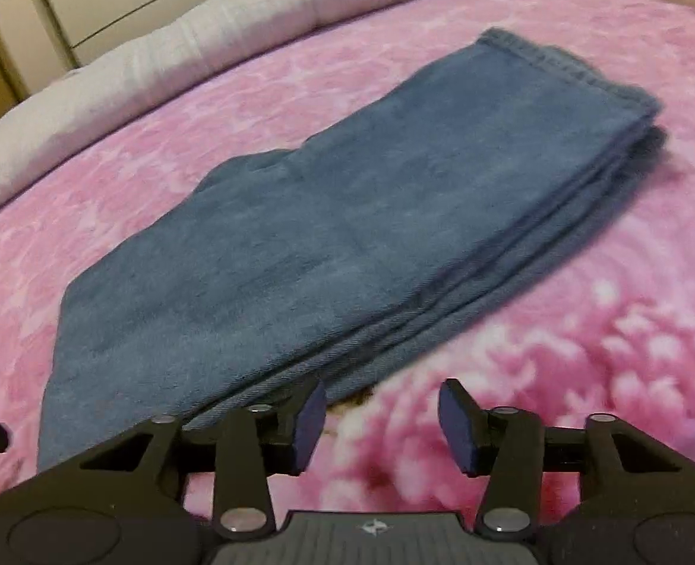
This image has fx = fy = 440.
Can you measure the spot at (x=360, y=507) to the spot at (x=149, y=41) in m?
approx. 1.066 m
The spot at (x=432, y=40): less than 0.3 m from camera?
no
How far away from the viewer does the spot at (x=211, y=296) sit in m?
approx. 0.276 m
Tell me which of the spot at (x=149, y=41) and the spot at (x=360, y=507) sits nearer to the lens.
the spot at (x=360, y=507)
